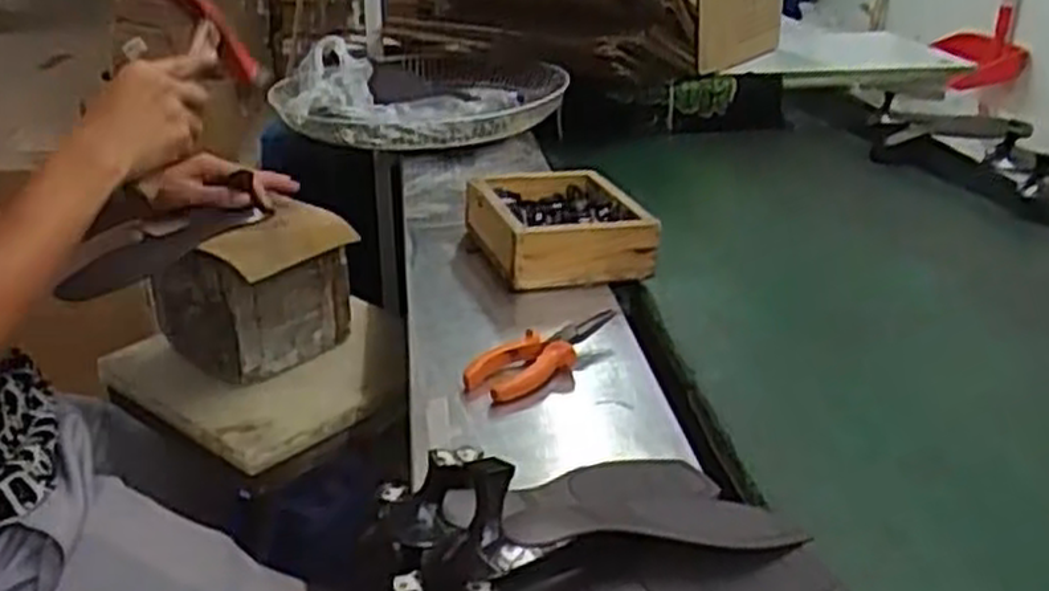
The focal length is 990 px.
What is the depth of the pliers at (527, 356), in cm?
80.9
